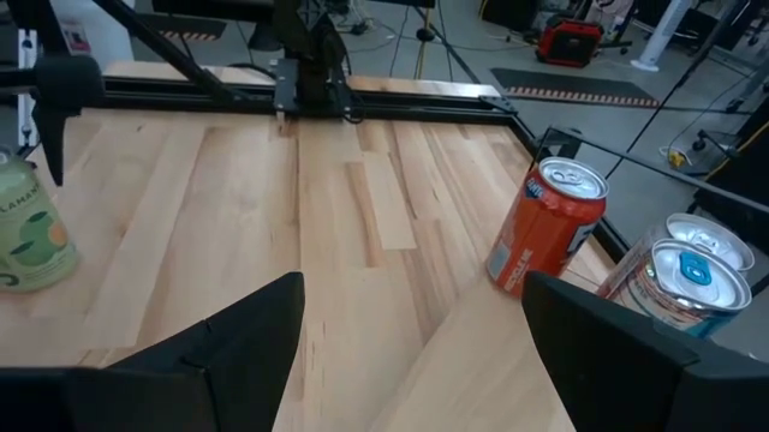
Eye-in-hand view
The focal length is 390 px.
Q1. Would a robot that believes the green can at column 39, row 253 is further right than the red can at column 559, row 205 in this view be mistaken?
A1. yes

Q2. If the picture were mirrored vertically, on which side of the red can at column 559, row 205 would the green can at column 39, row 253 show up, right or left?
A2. left

